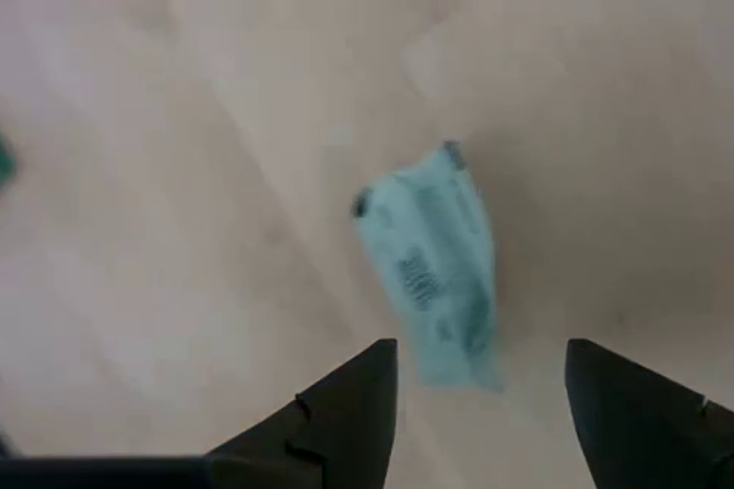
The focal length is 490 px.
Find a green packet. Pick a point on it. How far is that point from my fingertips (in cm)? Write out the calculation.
Where the fingertips would meet: pixel (480, 358), depth ≈ 10.9 cm
Green packet: pixel (419, 210), depth ≈ 11.6 cm
Ahead = object depth - fingertip depth = 11.6 - 10.9 = 0.7 cm
Right of the fingertips ≈ -1.4 cm
Down from the fingertips ≈ -3.4 cm
Distance = sqrt(ahead^2 + right^2 + down^2) = sqrt(0.7^2 + (-1.4)^2 + (-3.4)^2) = 3.7 cm
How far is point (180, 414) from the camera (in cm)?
17.4
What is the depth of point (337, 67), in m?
0.114
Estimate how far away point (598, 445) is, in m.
0.089
